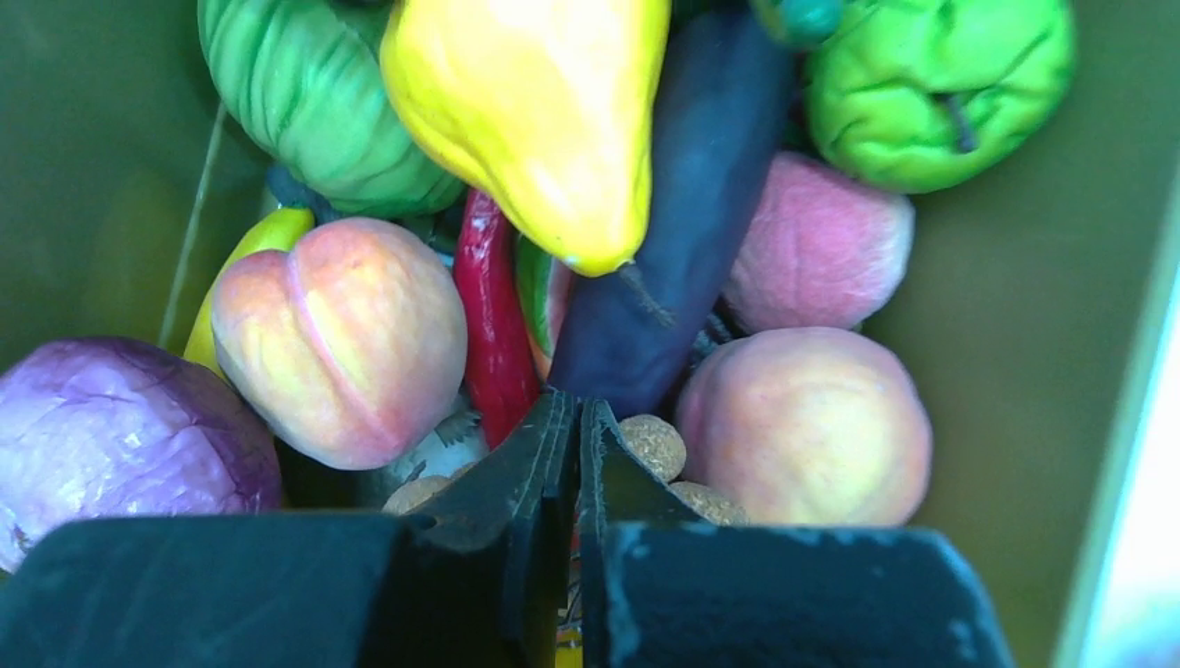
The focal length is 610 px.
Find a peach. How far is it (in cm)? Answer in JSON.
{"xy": [337, 312], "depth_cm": 16.2}
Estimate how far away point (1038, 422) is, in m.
0.153
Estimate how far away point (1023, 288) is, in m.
0.166
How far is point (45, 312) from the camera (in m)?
0.167
